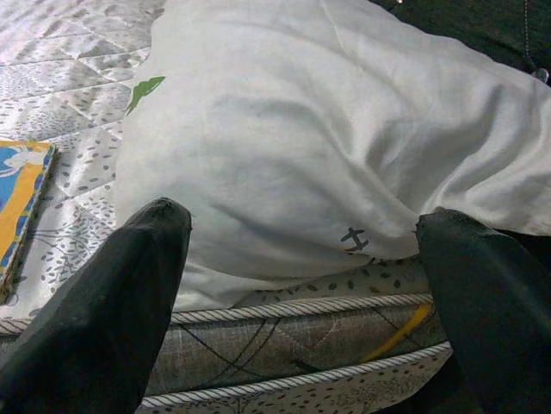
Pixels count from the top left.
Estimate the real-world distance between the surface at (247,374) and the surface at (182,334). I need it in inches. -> 2.6 inches
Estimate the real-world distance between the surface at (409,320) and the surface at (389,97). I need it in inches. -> 7.5 inches
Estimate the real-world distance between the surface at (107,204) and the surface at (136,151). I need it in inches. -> 4.4 inches
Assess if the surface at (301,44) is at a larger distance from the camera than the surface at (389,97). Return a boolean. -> True
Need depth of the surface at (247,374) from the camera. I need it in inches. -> 11.1 inches
